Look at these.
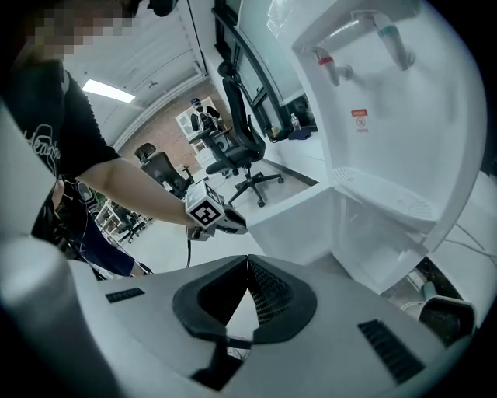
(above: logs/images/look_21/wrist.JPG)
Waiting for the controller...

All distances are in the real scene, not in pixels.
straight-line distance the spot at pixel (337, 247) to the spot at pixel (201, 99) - 390.5 cm
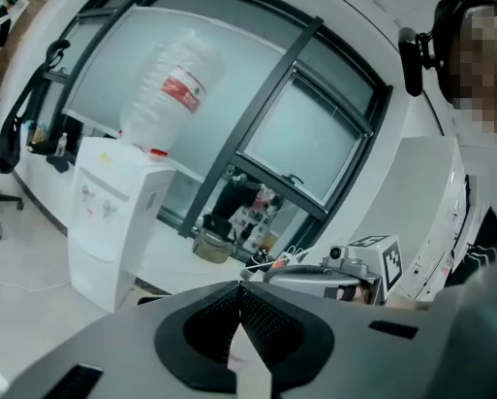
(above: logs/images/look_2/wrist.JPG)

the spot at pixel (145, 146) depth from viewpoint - 43.1 cm
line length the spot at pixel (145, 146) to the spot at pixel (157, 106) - 14.6 cm
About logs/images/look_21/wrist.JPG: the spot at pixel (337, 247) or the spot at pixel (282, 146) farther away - the spot at pixel (282, 146)
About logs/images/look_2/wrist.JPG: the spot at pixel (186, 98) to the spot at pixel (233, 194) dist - 79.3 cm
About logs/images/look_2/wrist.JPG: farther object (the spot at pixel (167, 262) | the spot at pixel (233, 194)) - the spot at pixel (233, 194)
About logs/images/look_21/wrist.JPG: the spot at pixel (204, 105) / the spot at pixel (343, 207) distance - 352.9 cm
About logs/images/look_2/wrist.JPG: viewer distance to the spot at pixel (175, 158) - 94.4 cm
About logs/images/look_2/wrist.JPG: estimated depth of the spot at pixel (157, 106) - 36.9 cm
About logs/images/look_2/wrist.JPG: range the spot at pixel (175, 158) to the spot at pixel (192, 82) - 64.9 cm
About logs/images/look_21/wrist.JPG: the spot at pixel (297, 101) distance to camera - 99.8 cm
